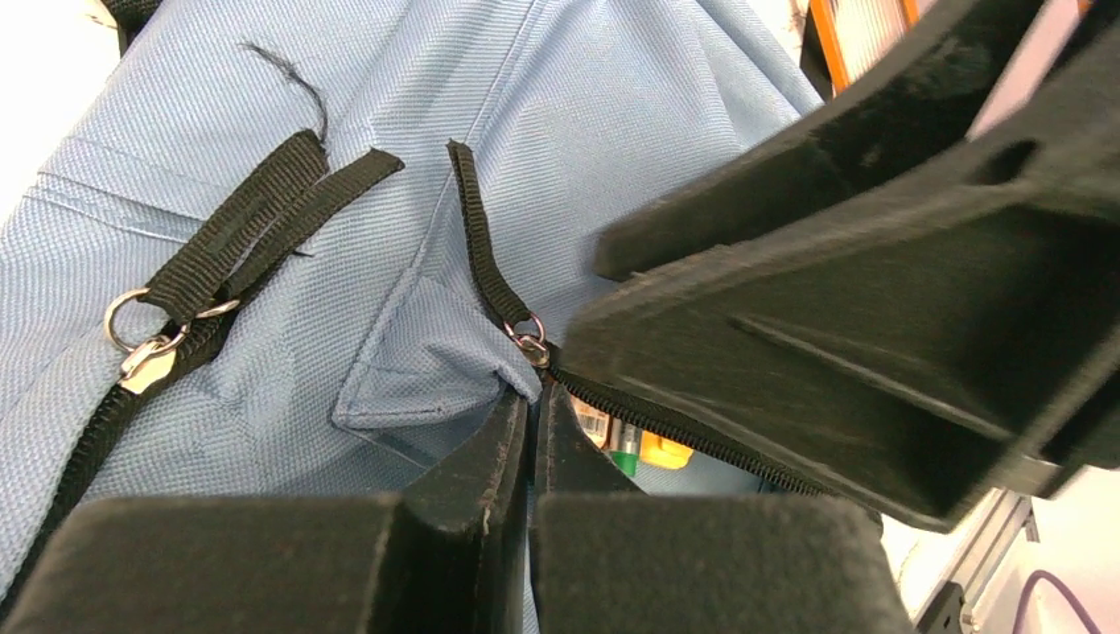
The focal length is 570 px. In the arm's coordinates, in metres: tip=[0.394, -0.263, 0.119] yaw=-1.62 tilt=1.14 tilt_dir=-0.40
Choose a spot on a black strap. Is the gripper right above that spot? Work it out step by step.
Black strap: at (478, 243)
Where the gripper would land: (537, 395)
Gap right in the picture ≈ -0.018 m
Gap up in the picture ≈ 0.038 m
Picture right, in the arm's axes = (cos(yaw), sin(yaw)) = (cos(-1.62), sin(-1.62)) = (-0.049, -0.999)
Picture up, in the arm's axes = (-sin(yaw), cos(yaw)) = (0.999, -0.049)
Move = gap right · picture right + gap up · picture up = -0.018 · (-0.049, -0.999) + 0.038 · (0.999, -0.049) = (0.039, 0.016) m
Goal = tip + move = (0.394, -0.263) + (0.039, 0.016) = (0.433, -0.247) m
Length of the move = √(0.039² + 0.016²) = 0.042 m
Lined up (within 0.02 m)? 0.042 ≥ 0.02, so no
